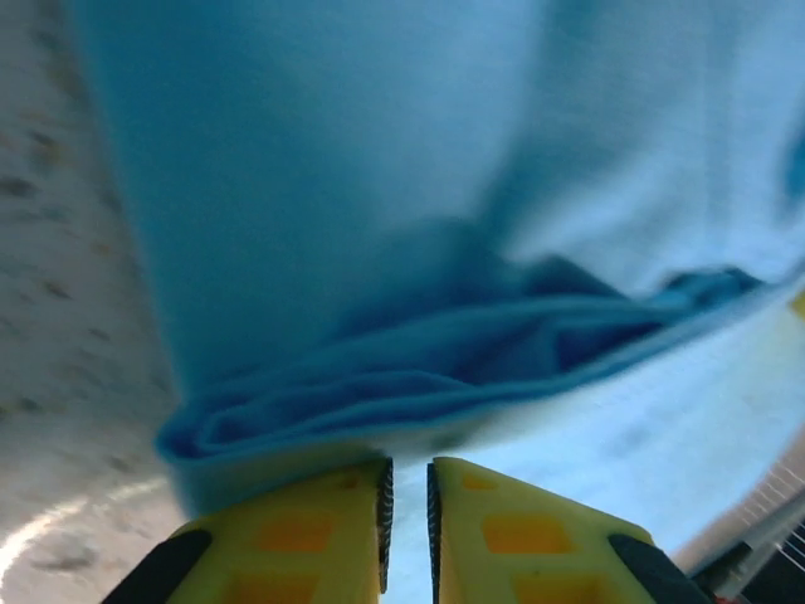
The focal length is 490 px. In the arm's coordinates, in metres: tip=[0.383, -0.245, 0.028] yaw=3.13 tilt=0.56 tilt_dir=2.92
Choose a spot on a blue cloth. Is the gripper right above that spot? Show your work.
Blue cloth: pixel (418, 214)
Where the gripper would land: (394, 461)
Gap right in the image ≈ 0.009 m
Gap up in the image ≈ 0.047 m
Image right, in the arm's axes = (cos(yaw), sin(yaw)) = (cos(3.13), sin(3.13)) = (-1.000, 0.012)
Image up, in the arm's axes = (-sin(yaw), cos(yaw)) = (-0.012, -1.000)
Move = gap right * image right + gap up * image up = 0.009 * (-1.000, 0.012) + 0.047 * (-0.012, -1.000) = (-0.010, -0.047) m
New position = tip + move = (0.383, -0.245) + (-0.010, -0.047) = (0.373, -0.292) m
Length of the move = sqrt((-0.010)^2 + (-0.047)^2) = 0.048 m
Lined up (within 0.02 m)? 0.048 >= 0.02, so no
